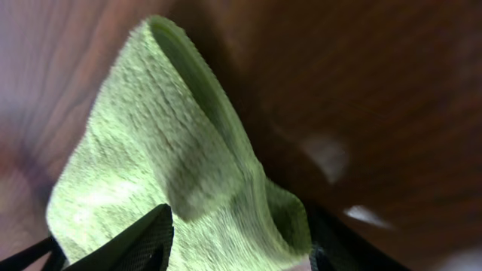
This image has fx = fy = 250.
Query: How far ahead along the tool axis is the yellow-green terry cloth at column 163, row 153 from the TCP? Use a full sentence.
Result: Looking down the gripper's axis, the fingertips are behind the yellow-green terry cloth at column 163, row 153 by 13 mm.
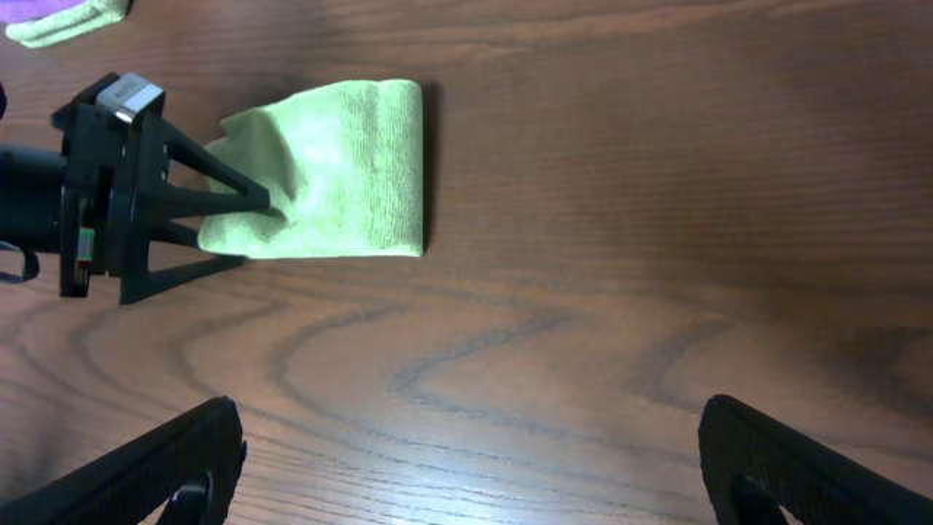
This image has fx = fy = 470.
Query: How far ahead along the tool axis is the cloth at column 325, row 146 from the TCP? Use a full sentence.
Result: Looking down the gripper's axis, the fingertips are behind the cloth at column 325, row 146 by 230 mm.
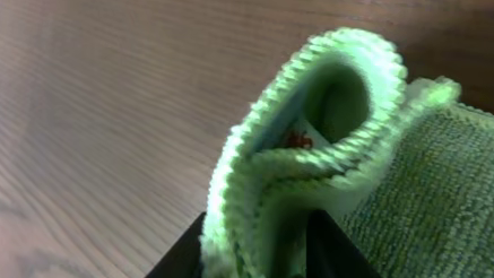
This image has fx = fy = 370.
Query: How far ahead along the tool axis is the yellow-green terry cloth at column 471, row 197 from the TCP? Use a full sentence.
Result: Looking down the gripper's axis, the fingertips are behind the yellow-green terry cloth at column 471, row 197 by 12 mm.
